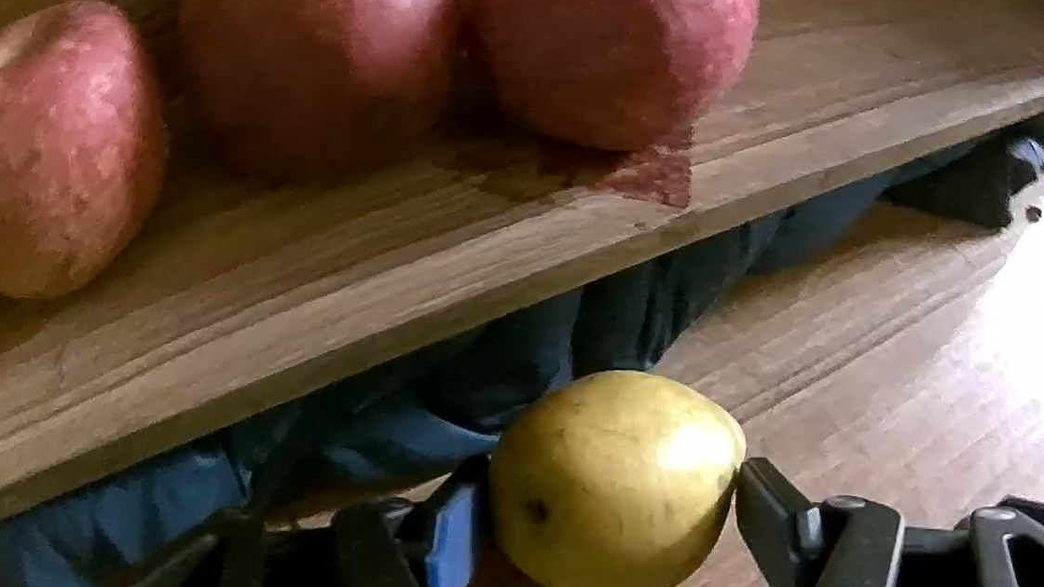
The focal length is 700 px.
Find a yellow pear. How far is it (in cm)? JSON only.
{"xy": [616, 484], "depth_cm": 12.0}
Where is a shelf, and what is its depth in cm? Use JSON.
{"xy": [844, 51], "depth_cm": 20.7}
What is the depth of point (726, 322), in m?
0.220
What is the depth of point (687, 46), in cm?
13.5
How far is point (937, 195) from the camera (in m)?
0.257
